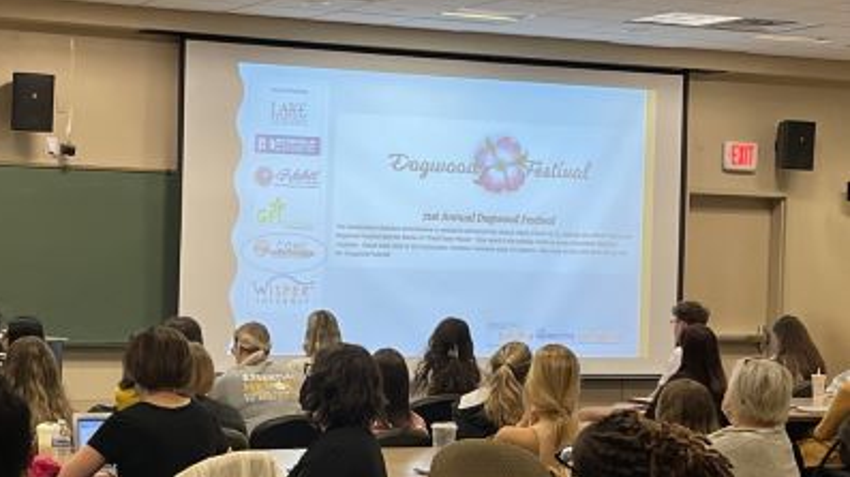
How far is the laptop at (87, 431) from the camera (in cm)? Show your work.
Opposite edges: (106, 412), (77, 448)
Physical size: about 17.4 cm
Size in the image = sqrt((106 - 77)^2 + (448 - 412)^2) = 46 px
Focal length: about 1640 px
Depth = focal length * physical size / size in the image = 1640 * 17.4 / 46 = 620.3 cm
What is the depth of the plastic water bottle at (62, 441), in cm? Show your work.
Opposite edges: (61, 419), (61, 463)
Physical size: about 16.4 cm
Size in the image = 463 - 419 = 44 px
Depth = focal length * physical size / size in the image = 1640 * 16.4 / 44 = 611.3 cm
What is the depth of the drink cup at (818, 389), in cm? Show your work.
Opposite edges: (818, 372), (816, 406)
Physical size: about 21.1 cm
Size in the image = sqrt((818 - 816)^2 + (406 - 372)^2) = 34 px
Depth = focal length * physical size / size in the image = 1640 * 21.1 / 34 = 1017.8 cm
